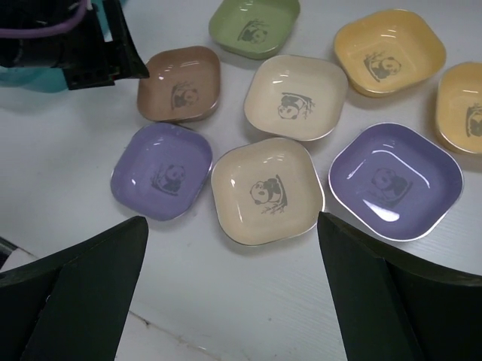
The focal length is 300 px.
### Now determine: the green plate @ 251,29 or the purple plate @ 392,177, which is farther from the camera?
the green plate

### The purple plate @ 392,177: how wide in centimetres?
14.3 cm

### Find the true width of the cream plate @ 266,187. Use centimetres.
14.4 cm

### What's the depth to the yellow plate @ 388,50 in centimetres?
47.7 cm

### So how far away from us is the cream plate @ 266,187 in this picture in centimetres?
43.5 cm

